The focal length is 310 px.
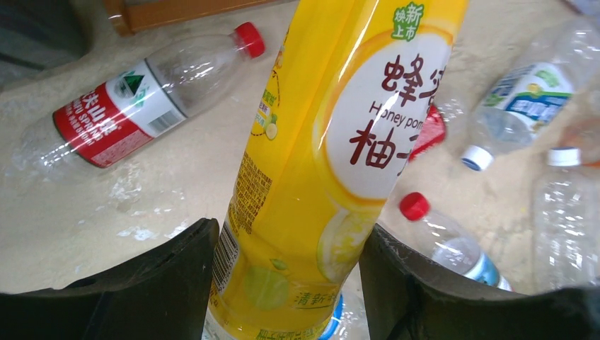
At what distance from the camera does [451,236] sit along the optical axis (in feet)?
1.219

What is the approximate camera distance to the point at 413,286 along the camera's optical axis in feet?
0.236

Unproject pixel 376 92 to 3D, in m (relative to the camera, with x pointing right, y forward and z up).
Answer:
(0.021, 0.086, 0.023)

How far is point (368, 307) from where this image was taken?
11.7cm

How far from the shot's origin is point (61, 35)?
0.811 feet

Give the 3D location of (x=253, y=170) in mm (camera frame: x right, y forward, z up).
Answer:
(-17, 102, 1)

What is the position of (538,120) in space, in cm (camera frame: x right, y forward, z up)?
(26.3, 33.7, 5.9)

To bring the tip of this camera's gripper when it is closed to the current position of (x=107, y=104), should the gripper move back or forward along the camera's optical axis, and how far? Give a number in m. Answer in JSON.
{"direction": "forward", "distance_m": 0.100}

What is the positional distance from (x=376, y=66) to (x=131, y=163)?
0.311 meters

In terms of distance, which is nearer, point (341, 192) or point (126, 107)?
point (341, 192)

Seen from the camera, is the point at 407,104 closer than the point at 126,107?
Yes

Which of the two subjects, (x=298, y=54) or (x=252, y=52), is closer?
(x=298, y=54)

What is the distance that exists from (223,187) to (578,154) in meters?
0.441

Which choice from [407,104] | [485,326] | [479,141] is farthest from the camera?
[479,141]

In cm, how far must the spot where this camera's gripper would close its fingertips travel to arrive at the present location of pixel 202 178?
21.6

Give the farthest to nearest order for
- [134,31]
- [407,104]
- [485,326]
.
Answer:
[134,31], [407,104], [485,326]

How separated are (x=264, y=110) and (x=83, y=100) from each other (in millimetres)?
230

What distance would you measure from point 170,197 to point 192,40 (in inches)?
6.45

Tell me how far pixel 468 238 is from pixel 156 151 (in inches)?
14.89

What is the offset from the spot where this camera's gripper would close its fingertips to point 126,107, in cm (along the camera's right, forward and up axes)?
(-14.1, 10.4, 7.9)

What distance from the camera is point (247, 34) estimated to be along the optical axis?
289mm

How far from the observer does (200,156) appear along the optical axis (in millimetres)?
333

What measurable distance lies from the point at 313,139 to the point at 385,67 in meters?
0.028

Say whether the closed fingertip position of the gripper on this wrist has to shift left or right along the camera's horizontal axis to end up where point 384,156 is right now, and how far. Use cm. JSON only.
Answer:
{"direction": "right", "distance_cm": 3.2}

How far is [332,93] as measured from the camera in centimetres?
8.6

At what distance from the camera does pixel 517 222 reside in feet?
1.410

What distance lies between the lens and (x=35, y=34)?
0.720ft
